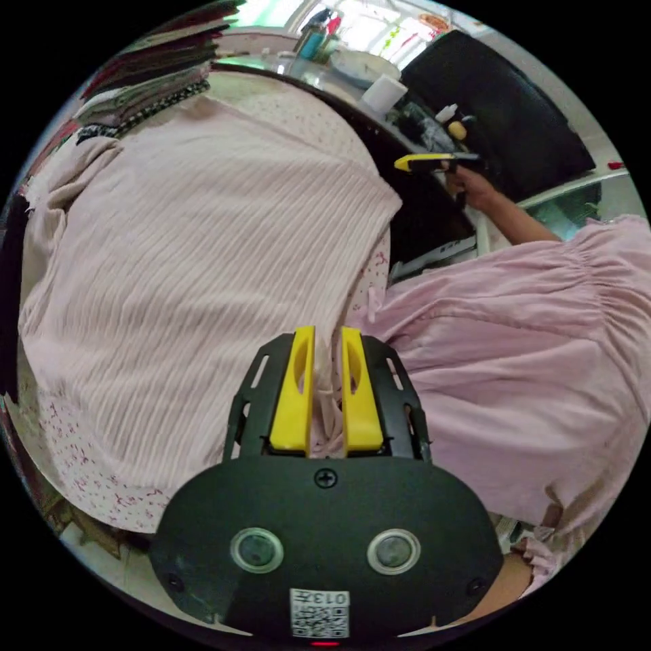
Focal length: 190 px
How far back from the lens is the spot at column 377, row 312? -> around 33.9cm
